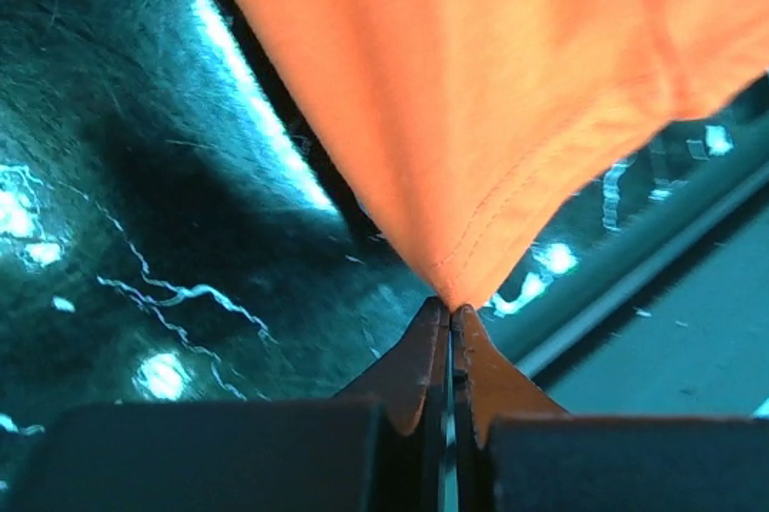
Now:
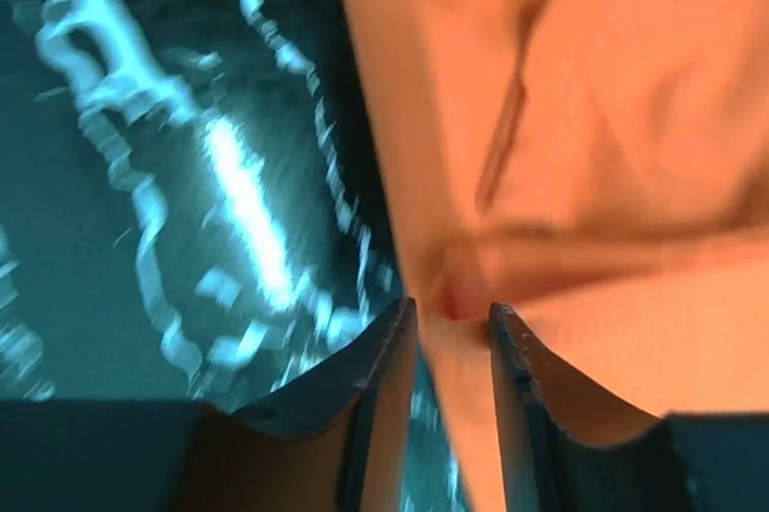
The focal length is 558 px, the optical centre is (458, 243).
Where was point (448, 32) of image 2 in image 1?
out of view
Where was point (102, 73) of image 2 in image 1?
out of view
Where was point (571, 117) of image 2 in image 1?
out of view
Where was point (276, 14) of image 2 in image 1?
out of view
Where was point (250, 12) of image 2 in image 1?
out of view
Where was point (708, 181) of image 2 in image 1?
out of view
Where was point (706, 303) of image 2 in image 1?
out of view
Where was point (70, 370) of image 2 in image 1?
out of view
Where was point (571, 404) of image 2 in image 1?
on the gripper
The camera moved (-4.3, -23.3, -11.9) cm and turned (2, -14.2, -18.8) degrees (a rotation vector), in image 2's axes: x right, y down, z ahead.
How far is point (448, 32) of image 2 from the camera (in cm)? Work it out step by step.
In image 1: out of view, so can't triangulate
Depth by eye ≈ 13.1 cm
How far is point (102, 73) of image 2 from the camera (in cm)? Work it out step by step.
In image 1: out of view, so can't triangulate
Depth by eye ≈ 13.5 cm
